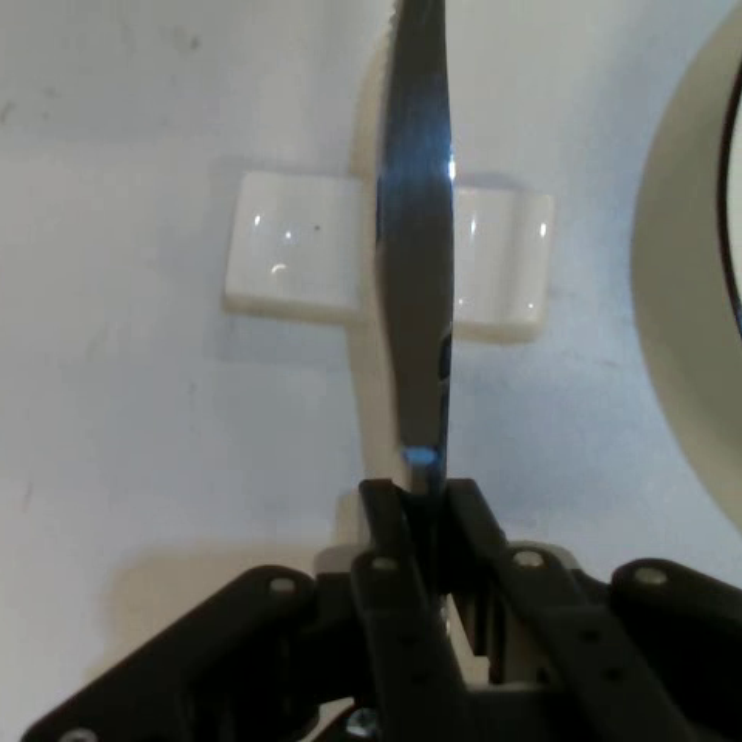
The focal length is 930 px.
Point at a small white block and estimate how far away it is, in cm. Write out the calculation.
Pixel: (294, 262)
Opposite edges: (291, 315), (301, 176)
Size in the image = √((301 − 291)² + (315 − 176)²) = 139 px
Actual size ≈ 3.2 cm
Distance from the camera = focal length × actual size / size in the image = 930 × 3.2 / 139 = 21.4 cm
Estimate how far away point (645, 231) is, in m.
0.214
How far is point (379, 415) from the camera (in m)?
0.223
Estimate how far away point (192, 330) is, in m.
0.235
